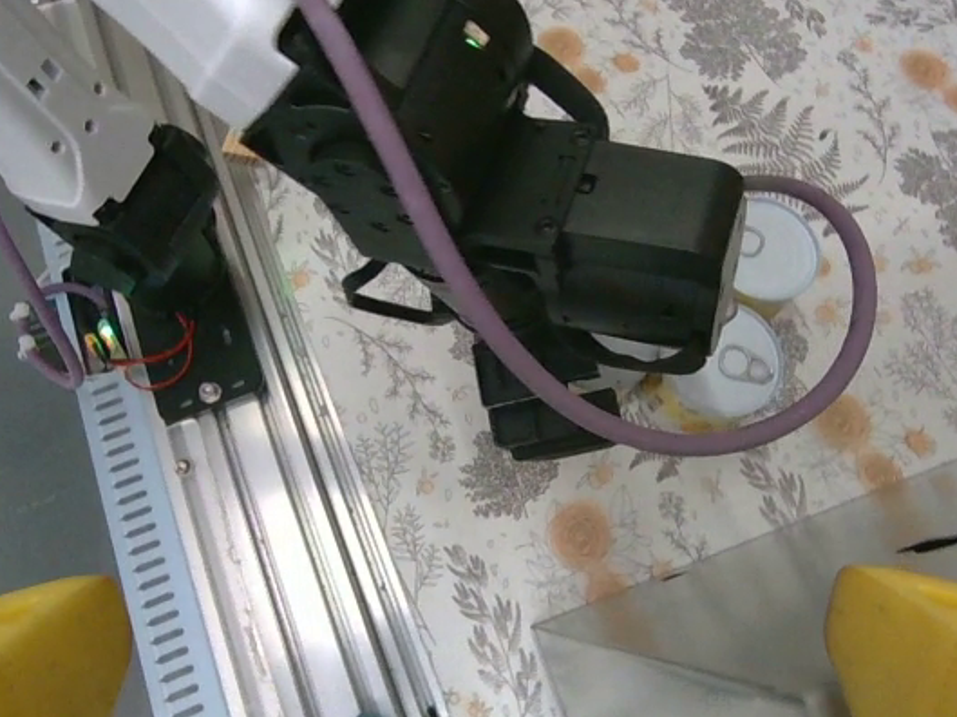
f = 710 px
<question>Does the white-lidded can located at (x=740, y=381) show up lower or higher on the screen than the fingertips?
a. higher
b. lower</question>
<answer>a</answer>
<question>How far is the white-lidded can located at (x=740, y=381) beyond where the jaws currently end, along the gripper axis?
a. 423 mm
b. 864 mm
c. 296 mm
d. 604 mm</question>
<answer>c</answer>
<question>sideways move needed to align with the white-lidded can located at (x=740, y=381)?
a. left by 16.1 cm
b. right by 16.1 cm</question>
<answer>b</answer>
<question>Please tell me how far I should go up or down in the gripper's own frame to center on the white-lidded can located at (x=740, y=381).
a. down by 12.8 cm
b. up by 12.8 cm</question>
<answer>a</answer>
